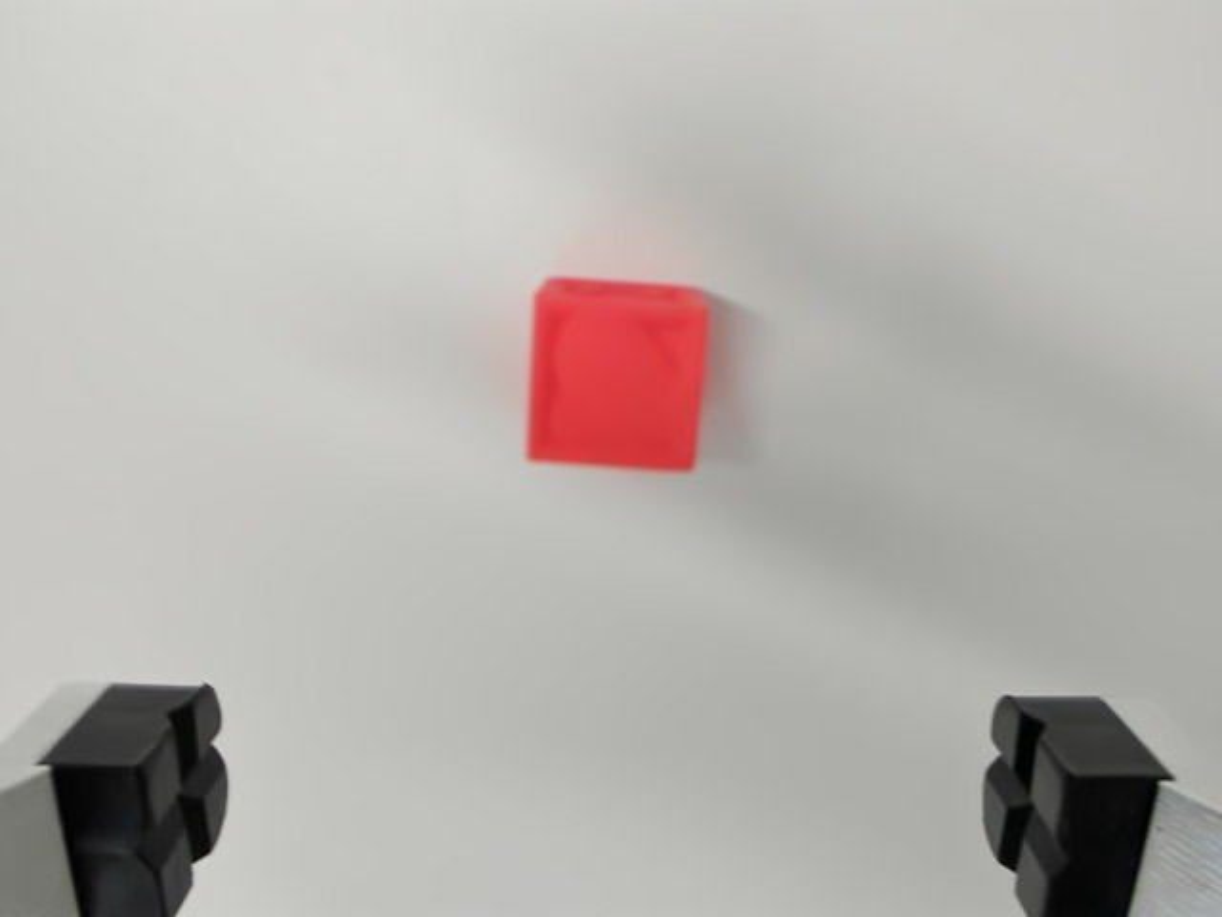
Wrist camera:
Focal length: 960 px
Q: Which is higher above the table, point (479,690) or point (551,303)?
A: Point (551,303).
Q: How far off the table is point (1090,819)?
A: ~0.269 m.
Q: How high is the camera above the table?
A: ~0.347 m.
